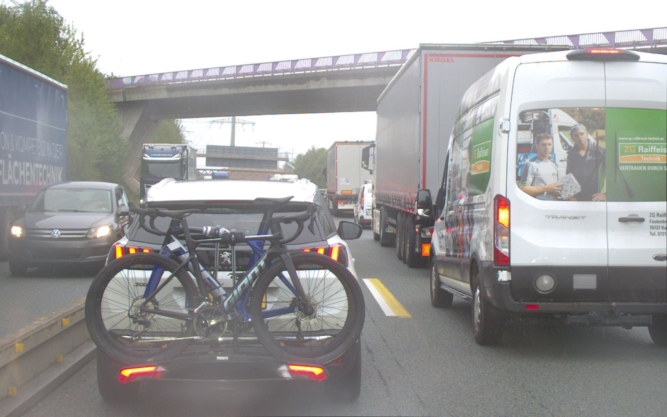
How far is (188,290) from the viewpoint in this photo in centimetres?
693

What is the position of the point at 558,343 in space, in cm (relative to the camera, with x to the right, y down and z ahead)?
(195, 120, 1026)

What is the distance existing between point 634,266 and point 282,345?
451 cm

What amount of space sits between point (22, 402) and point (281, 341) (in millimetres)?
1843

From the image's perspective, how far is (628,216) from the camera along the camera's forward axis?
10374 mm

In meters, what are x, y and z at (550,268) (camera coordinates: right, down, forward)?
(1.90, 0.56, 10.37)

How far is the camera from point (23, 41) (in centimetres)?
6588

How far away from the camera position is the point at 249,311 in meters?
7.10

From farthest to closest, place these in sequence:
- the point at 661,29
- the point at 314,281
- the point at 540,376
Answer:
the point at 661,29
the point at 540,376
the point at 314,281

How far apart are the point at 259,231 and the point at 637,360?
4926 mm

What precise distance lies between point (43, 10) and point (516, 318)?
53.9 m

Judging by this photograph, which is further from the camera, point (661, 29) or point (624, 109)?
point (661, 29)

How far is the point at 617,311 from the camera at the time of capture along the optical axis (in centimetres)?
1031

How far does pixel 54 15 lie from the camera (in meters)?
61.5

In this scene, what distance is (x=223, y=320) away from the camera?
6.97 meters

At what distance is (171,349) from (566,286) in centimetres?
458

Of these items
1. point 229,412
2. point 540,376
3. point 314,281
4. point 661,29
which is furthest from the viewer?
point 661,29

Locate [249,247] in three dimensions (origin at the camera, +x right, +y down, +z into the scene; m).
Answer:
(-0.48, 0.25, 6.97)

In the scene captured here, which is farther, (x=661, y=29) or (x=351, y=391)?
(x=661, y=29)

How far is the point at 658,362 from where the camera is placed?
1058 centimetres

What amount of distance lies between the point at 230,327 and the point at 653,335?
485 cm

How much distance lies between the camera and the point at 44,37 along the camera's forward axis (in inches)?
2425

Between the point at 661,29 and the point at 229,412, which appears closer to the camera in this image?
the point at 229,412
